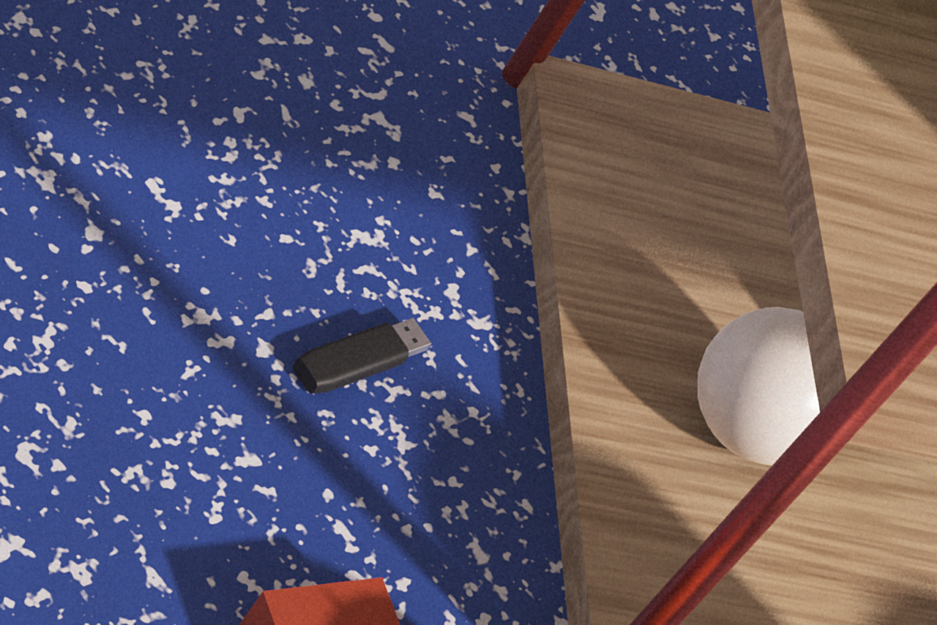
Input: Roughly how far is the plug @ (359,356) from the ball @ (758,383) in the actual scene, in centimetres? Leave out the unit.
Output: 14.0
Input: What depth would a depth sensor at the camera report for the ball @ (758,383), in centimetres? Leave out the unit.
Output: 102.0
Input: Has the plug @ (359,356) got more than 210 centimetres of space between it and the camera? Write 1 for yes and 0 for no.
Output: 0
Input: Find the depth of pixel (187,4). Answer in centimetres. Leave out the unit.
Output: 110.0
